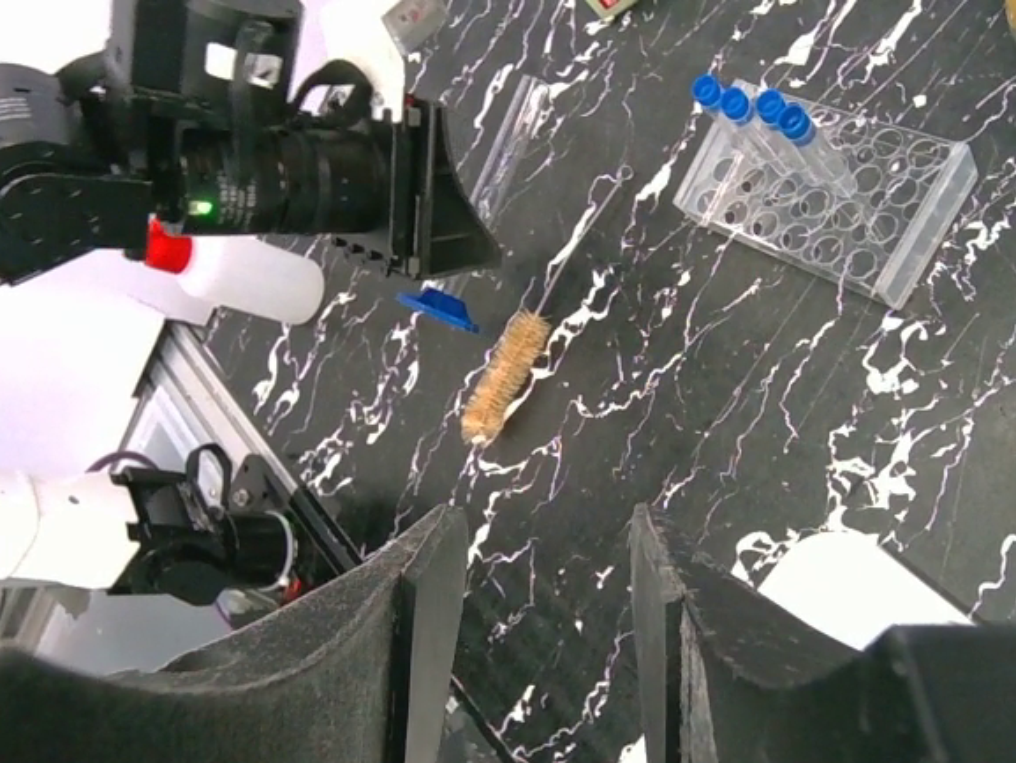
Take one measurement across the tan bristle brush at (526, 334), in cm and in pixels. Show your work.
True size ~ 17.5 cm
Edge pixels: (470, 440), (593, 209)
Apparent size = sqrt((593 - 470)**2 + (440 - 209)**2) = 262 px
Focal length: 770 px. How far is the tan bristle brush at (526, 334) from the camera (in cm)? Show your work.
Distance = focal length * true size / apparent size = 770 * 17.5 / 262 = 51.4 cm
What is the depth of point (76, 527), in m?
0.477
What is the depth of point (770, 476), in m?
0.411
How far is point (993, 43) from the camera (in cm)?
37.5
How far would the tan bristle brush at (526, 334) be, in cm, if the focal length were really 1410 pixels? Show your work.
Distance = focal length * true size / apparent size = 1410 * 17.5 / 262 = 94.2 cm
